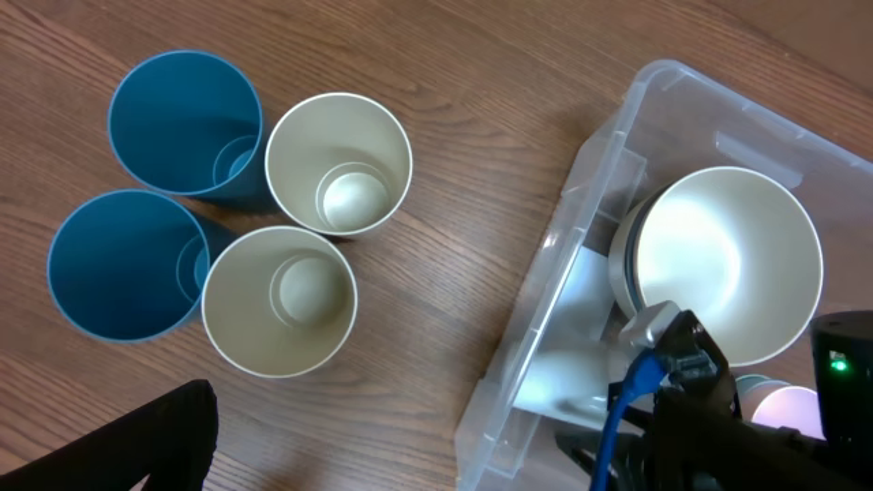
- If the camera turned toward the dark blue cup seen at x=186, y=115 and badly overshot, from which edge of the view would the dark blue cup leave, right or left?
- right
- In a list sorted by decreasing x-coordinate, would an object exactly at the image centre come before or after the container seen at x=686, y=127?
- after
